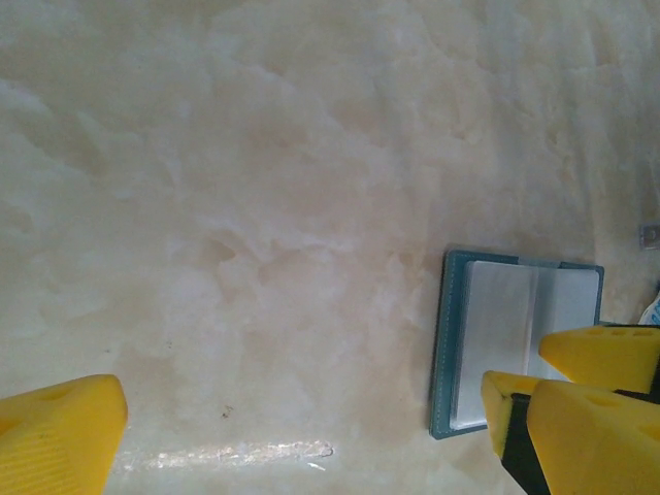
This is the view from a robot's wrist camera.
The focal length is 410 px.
In three-dimensional space, how far apart are the card holder at x=505, y=321 and the point at x=527, y=110? Answer: about 0.130 m
Estimate how far from the lens the card holder at x=505, y=321 is. Answer: about 0.237 m
Between the point at x=638, y=448 and the point at x=538, y=303, which is at greater depth? Answer: the point at x=538, y=303
Say the depth of the point at x=624, y=462. Answer: about 0.066 m
